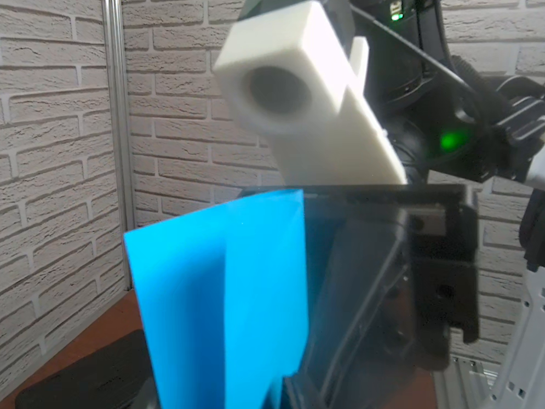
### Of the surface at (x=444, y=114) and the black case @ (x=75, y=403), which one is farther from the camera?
Looks like the black case @ (x=75, y=403).

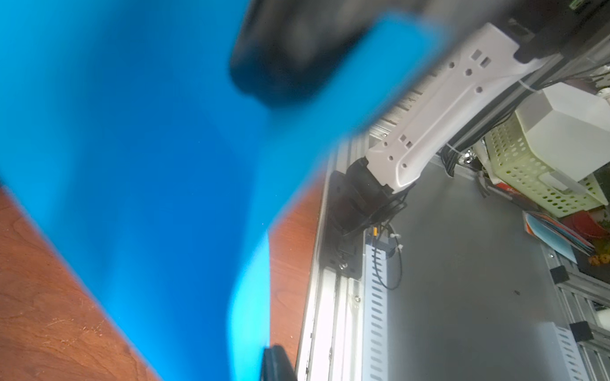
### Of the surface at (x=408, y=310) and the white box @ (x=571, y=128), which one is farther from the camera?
Looks like the white box @ (x=571, y=128).

